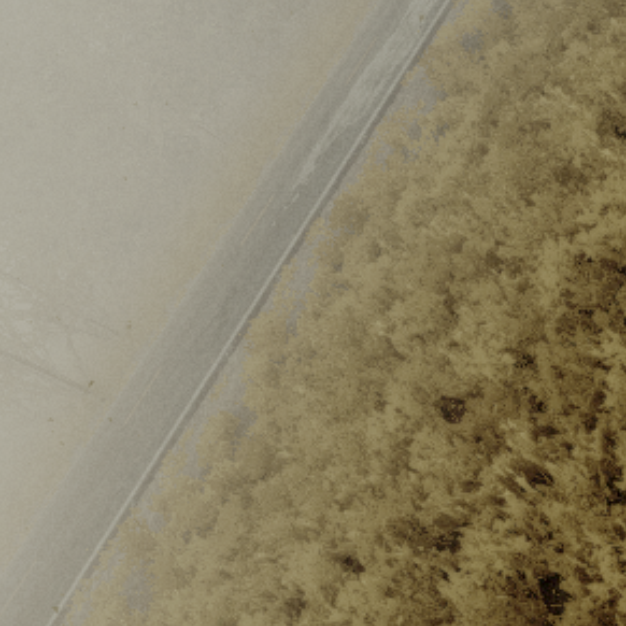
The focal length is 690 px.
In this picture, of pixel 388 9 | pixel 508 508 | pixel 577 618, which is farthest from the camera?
pixel 388 9

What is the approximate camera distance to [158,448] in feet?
46.6

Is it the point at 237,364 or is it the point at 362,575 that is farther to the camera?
the point at 237,364

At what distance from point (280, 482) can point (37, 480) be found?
62.9ft

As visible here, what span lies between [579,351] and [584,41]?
15.3 ft

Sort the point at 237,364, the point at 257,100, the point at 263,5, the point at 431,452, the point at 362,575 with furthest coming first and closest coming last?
1. the point at 257,100
2. the point at 263,5
3. the point at 237,364
4. the point at 431,452
5. the point at 362,575

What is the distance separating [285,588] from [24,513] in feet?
58.0

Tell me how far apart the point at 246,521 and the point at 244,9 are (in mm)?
28158

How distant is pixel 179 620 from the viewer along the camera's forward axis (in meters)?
9.09

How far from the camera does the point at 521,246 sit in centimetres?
656

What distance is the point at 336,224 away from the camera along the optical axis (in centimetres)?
1094

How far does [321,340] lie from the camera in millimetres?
9911

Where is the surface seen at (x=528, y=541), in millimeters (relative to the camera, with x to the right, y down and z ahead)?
(1536, 1560, 5069)

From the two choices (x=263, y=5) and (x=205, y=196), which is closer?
(x=205, y=196)

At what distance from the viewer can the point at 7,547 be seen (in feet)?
75.7

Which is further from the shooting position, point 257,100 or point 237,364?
point 257,100

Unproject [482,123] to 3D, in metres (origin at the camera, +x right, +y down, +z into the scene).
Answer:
(2.31, -2.58, 8.89)

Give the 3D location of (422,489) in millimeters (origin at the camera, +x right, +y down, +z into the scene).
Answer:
(1025, 1544, 6540)

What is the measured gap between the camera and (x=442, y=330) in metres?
7.58

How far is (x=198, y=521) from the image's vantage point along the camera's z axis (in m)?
10.3

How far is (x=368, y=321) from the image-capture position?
8617 millimetres

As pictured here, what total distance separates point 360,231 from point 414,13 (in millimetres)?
7730

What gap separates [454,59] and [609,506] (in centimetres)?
755
